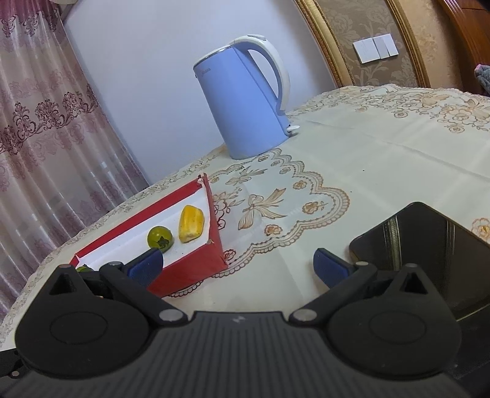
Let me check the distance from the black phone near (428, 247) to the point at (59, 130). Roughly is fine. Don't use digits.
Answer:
fifty-eight inches
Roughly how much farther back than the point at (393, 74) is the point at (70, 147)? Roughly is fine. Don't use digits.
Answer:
fifteen inches
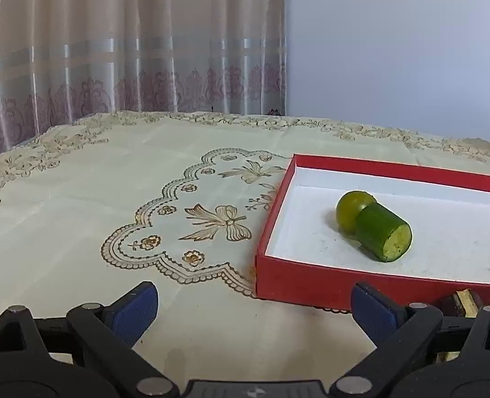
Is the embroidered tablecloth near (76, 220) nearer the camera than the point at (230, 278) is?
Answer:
no
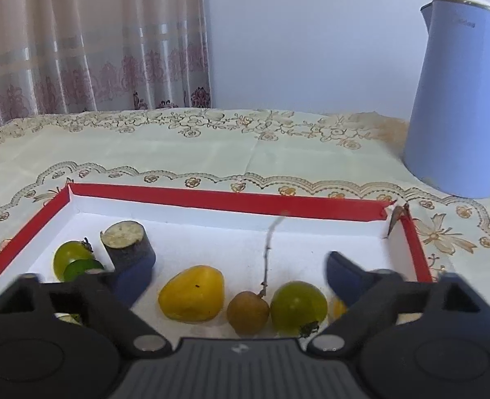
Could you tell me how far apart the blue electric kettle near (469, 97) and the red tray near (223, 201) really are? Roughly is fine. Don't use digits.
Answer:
eleven inches
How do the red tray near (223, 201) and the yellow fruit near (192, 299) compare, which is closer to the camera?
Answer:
the yellow fruit
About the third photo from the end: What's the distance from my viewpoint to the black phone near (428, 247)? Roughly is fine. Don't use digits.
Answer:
four inches
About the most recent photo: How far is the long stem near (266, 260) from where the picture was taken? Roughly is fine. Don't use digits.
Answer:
nine inches
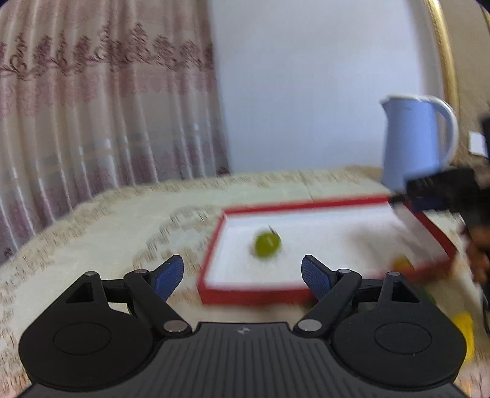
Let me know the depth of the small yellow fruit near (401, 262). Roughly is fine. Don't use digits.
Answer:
eight inches
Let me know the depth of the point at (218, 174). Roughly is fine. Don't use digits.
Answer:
fifty-eight inches
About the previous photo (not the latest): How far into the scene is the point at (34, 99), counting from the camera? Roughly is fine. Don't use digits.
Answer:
twenty-nine inches
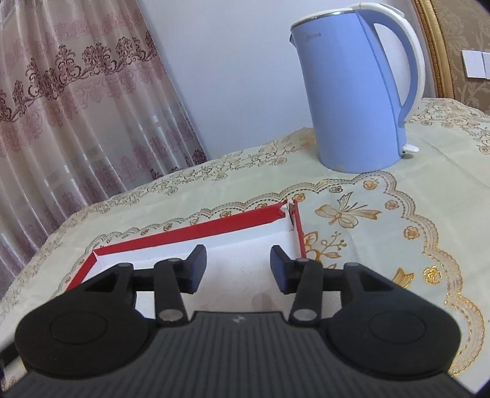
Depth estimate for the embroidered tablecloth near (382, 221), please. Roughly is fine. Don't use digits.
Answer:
eight inches
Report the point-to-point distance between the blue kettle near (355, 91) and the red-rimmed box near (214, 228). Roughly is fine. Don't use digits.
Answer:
ten inches
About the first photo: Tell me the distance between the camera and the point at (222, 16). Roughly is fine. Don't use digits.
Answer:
thirty-two inches
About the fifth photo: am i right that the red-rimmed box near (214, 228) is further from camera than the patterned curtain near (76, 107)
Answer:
no
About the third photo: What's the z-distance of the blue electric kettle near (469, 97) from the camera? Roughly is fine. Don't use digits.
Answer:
ten inches
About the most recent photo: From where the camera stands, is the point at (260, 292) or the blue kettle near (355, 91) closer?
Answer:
the point at (260, 292)
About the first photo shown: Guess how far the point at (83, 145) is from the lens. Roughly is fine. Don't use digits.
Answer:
forty-four inches
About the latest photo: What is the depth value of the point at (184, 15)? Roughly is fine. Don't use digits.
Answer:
thirty-five inches
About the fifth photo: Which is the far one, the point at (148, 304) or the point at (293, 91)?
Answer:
the point at (293, 91)
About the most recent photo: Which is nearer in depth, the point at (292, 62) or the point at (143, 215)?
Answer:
the point at (143, 215)
